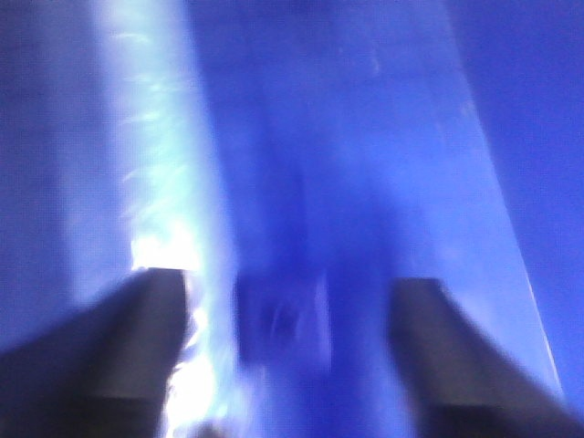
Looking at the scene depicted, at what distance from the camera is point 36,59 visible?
0.969ft

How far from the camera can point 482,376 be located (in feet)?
0.24

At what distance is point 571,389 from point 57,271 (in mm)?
318

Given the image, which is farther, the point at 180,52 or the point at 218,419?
the point at 180,52

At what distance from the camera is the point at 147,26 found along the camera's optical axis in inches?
12.18

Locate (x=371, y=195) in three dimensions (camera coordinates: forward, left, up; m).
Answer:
(0.301, -0.060, 0.003)

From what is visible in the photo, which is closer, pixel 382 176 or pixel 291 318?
pixel 291 318

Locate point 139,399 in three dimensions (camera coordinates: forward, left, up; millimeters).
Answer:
(74, 23, -32)

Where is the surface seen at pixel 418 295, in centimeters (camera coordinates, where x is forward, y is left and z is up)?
(10.1, -3.0, -2.1)

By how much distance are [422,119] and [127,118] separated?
0.20 meters

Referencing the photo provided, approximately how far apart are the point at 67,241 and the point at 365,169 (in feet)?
0.64

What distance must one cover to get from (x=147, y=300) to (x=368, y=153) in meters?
0.24

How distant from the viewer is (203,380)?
26.8 centimetres

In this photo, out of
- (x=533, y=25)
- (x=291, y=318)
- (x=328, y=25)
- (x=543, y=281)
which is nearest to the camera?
(x=291, y=318)

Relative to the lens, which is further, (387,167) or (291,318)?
(387,167)

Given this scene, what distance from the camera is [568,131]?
253 mm

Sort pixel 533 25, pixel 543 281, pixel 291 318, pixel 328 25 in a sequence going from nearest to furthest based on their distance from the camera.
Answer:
1. pixel 291 318
2. pixel 533 25
3. pixel 543 281
4. pixel 328 25

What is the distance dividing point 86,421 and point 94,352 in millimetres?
12

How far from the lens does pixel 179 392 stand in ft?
0.87

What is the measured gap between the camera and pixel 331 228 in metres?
0.29

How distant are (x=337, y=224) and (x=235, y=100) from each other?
0.353ft

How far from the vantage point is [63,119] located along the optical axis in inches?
11.41

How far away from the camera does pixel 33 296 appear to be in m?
0.26
